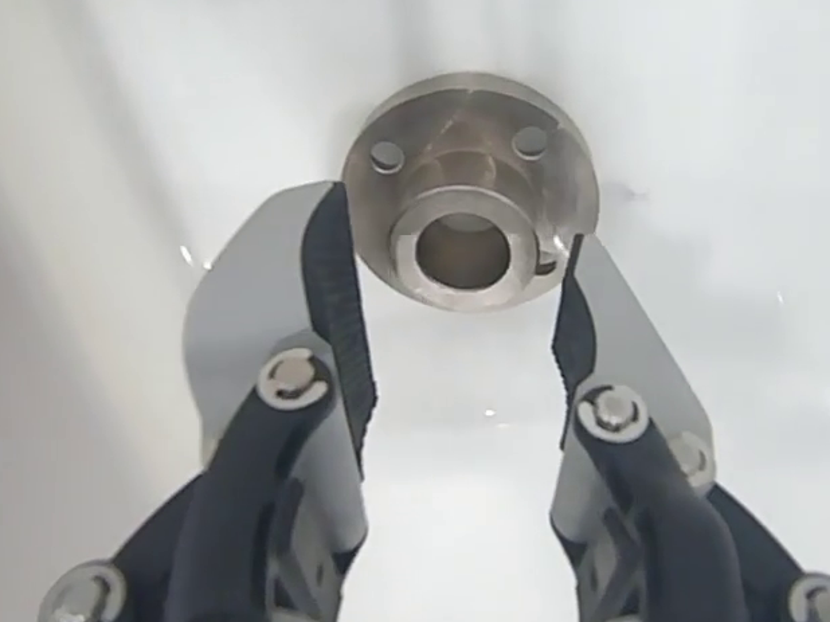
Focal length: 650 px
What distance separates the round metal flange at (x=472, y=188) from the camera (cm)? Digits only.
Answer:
12.7
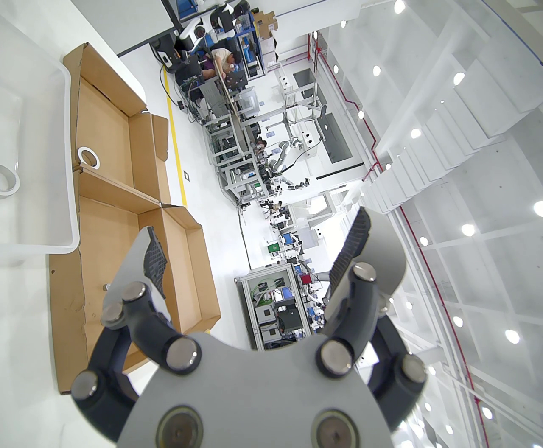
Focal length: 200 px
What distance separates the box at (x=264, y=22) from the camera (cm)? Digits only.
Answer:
348.0
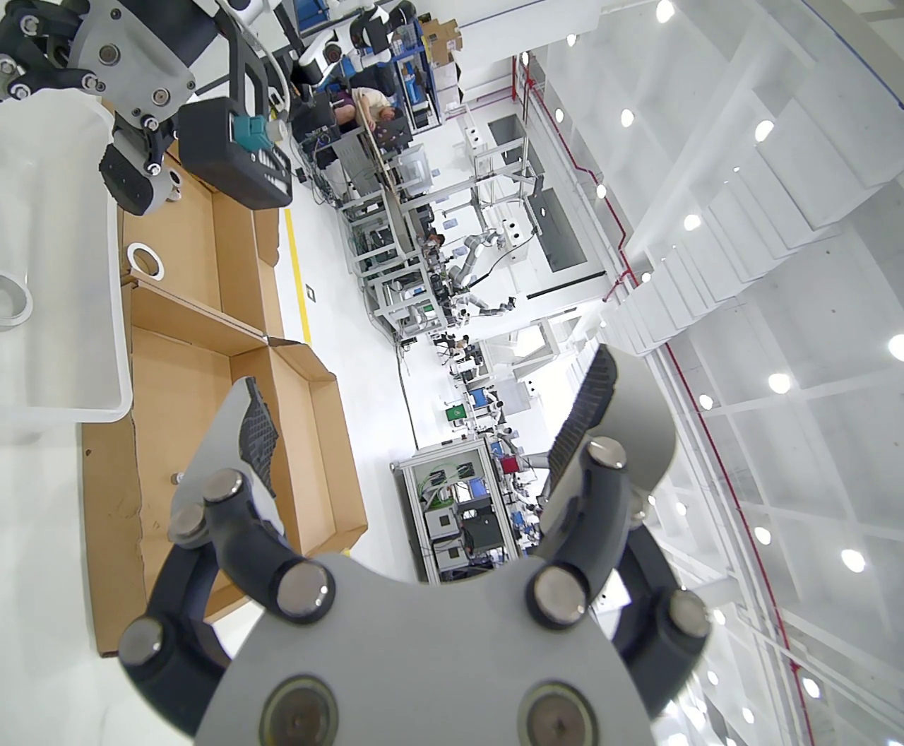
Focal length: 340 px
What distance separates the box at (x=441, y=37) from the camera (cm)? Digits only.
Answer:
347.4
